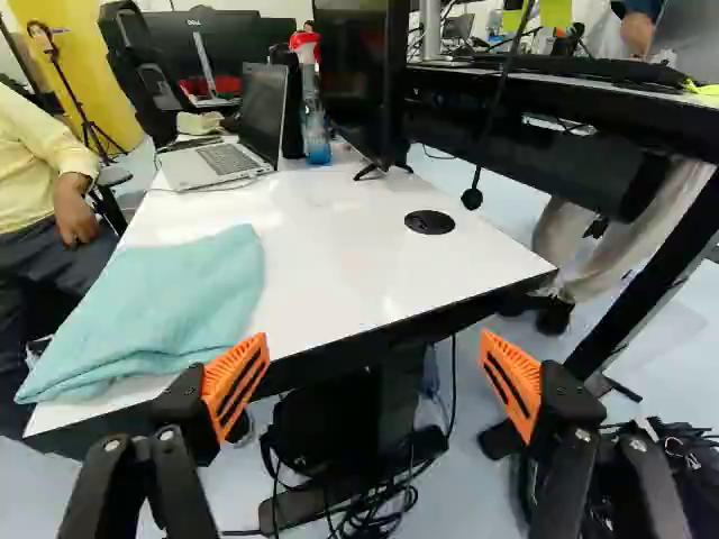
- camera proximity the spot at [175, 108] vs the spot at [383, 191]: The spot at [383, 191].
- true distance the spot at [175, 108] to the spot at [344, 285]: 155.3 centimeters.
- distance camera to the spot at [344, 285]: 34.5 centimeters.
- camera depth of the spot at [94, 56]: 314.4 centimeters.
